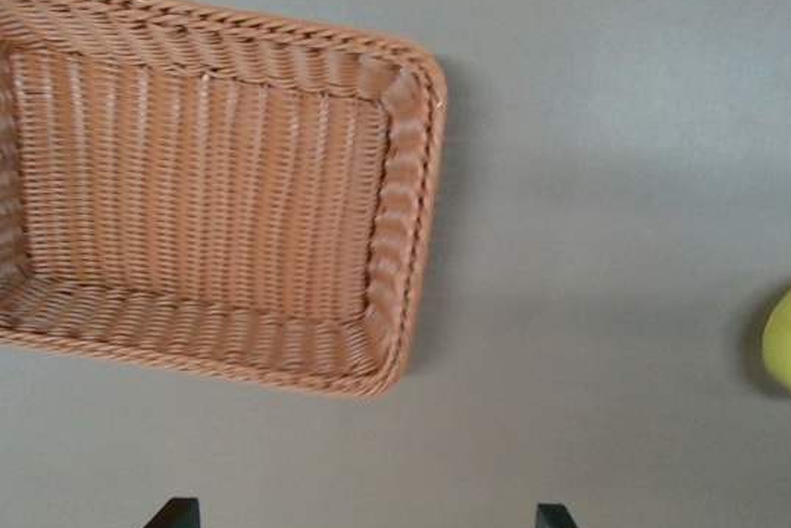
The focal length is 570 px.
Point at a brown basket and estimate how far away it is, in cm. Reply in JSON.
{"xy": [183, 186], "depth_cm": 43.3}
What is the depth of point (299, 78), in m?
0.395
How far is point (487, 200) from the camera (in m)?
0.440
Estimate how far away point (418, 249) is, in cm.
38.7
